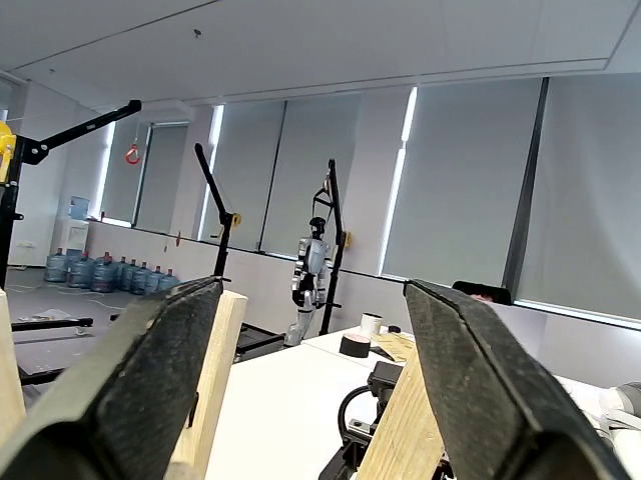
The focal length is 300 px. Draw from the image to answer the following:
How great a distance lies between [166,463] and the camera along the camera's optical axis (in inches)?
2.72

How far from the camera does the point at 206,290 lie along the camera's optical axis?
0.088m

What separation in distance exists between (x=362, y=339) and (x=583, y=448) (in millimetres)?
914

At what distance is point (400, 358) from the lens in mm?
910

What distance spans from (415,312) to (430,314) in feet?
0.037

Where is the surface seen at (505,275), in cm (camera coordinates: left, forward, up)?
(-120.0, 197.7, -8.8)

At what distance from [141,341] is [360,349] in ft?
2.860

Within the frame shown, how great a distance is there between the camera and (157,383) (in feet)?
0.206

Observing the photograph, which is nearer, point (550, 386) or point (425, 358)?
point (550, 386)

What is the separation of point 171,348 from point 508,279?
7.472 feet

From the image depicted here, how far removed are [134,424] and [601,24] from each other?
2306 mm

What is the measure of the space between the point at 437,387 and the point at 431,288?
0.085ft

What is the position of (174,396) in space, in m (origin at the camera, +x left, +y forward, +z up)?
(0.034, 0.070, -0.031)

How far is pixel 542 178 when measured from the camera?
1.924m

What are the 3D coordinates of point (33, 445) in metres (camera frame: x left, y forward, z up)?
(0.040, 0.042, -0.026)

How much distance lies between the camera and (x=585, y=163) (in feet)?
5.993

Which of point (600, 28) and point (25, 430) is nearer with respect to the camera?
point (25, 430)

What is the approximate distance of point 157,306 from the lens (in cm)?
6.8

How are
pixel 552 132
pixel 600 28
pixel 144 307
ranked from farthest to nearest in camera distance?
pixel 552 132 > pixel 600 28 > pixel 144 307

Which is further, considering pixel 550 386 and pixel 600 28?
pixel 600 28

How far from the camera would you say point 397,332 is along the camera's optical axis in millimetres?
1183

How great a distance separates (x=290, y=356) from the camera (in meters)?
0.806

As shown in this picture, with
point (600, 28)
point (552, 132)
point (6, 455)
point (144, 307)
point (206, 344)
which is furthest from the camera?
point (552, 132)
